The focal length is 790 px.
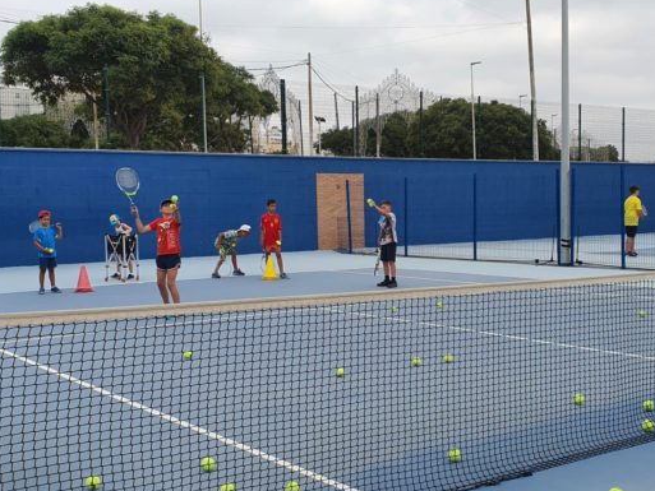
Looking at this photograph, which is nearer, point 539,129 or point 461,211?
point 461,211

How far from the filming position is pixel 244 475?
4.59 metres

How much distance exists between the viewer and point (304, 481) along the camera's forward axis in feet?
15.0

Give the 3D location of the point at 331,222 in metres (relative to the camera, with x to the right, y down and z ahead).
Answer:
(0.12, -0.74, 25.58)

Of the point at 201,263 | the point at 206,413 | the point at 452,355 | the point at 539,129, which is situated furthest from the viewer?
the point at 539,129

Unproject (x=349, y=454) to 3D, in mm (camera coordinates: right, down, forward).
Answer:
(136, 1321, 4963)

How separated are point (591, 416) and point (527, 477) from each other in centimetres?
149

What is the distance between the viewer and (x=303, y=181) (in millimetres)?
24871

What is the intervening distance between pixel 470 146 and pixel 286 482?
2036 inches

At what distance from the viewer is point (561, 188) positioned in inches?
754

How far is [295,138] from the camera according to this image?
26393 mm

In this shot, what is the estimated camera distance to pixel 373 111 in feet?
100

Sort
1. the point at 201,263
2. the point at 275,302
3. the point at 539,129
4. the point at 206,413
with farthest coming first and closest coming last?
the point at 539,129, the point at 201,263, the point at 206,413, the point at 275,302

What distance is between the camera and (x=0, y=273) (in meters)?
18.2

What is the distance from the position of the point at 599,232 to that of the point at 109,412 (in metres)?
28.4

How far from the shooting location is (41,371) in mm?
7270

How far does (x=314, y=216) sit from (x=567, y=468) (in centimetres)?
2044

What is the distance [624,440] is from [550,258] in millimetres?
15696

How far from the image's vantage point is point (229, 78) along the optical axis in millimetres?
46101

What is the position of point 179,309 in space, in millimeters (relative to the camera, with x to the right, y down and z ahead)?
(-801, 345, 4214)

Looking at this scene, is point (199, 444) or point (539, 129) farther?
point (539, 129)

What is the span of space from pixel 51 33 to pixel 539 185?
23.4m
